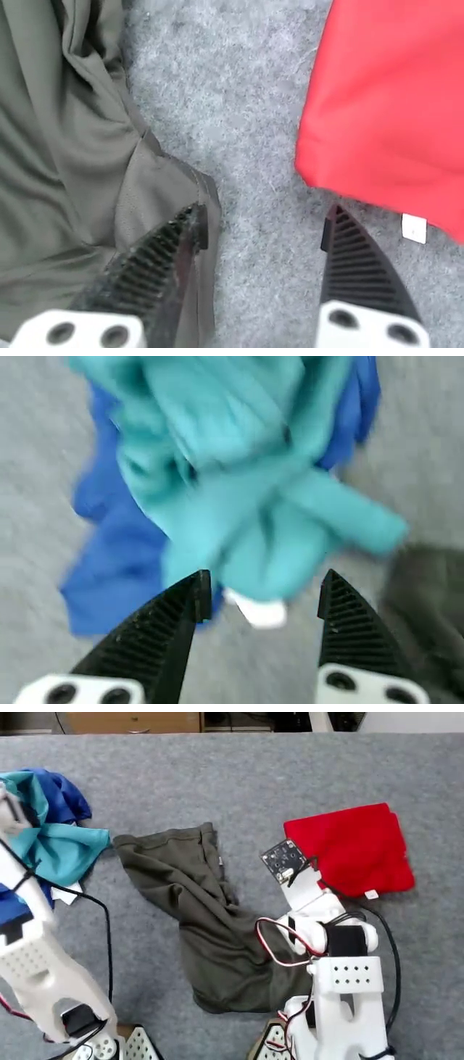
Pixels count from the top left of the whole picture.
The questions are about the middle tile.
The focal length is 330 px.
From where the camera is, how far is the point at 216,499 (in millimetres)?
220

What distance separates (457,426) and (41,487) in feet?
1.01

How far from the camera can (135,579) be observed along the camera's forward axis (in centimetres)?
25.0

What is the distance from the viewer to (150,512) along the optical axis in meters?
0.23

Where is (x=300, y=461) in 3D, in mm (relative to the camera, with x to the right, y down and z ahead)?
(51, -43, 221)

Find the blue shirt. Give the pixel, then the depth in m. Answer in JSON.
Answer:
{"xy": [123, 559], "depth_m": 0.247}

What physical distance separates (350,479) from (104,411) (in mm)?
188

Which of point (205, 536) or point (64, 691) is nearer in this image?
point (64, 691)

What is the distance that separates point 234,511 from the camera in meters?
0.22

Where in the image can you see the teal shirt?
(239, 465)

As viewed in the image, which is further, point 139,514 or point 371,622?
point 139,514

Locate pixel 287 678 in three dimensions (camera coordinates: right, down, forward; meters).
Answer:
(0.049, 0.116, 0.252)

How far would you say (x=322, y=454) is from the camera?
23.0cm

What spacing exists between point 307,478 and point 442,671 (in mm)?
178

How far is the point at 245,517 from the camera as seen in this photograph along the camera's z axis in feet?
0.73

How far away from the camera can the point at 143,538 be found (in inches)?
9.73

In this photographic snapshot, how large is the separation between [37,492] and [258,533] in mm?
174

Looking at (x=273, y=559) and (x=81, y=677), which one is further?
(x=273, y=559)

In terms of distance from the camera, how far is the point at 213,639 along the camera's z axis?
252 millimetres
